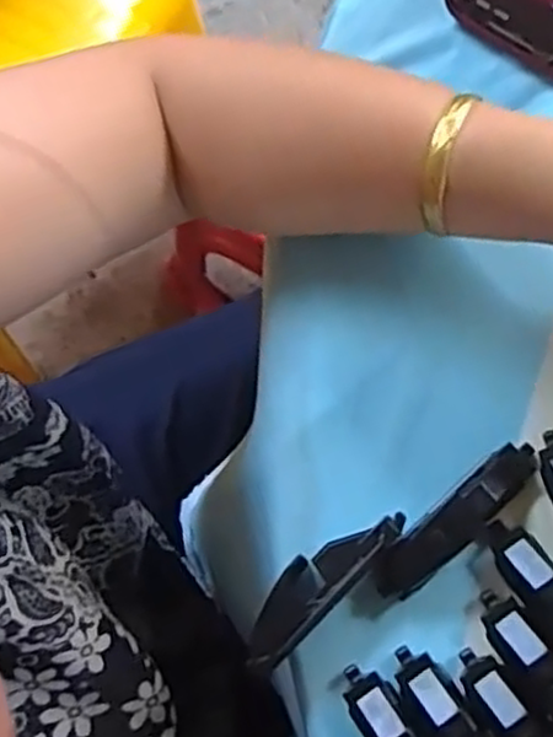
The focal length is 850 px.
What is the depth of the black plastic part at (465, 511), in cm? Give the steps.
Opposite edges: (378, 590), (534, 451)
Actual size ≈ 8.1 cm
Size in the image = √((534 - 378)² + (590 - 451)²) = 209 px
Depth = focal length · actual size / size in the image = 850 · 8.1 / 209 = 32.9 cm
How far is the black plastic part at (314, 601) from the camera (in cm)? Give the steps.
Opposite edges: (398, 512), (251, 666)
Actual size ≈ 8.2 cm
Size in the image = √((398 - 251)² + (666 - 512)²) = 213 px
Depth = focal length · actual size / size in the image = 850 · 8.2 / 213 = 32.7 cm
